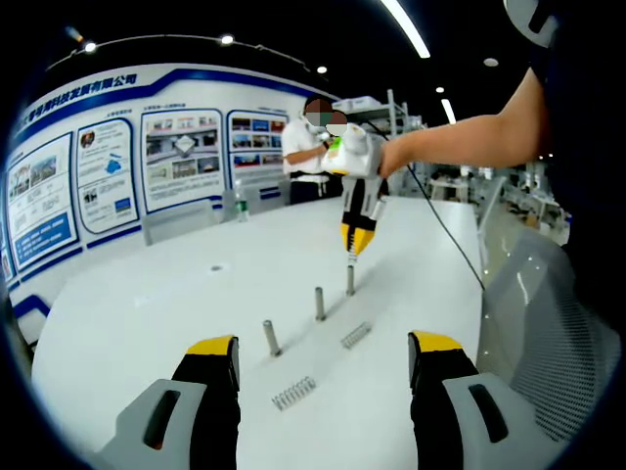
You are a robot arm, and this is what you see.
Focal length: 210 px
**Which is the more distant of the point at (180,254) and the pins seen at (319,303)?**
point at (180,254)

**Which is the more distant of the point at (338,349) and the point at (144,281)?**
point at (144,281)

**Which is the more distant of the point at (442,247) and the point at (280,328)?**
point at (442,247)

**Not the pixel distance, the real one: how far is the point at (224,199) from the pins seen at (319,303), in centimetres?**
222.5

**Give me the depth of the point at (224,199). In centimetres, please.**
216.4

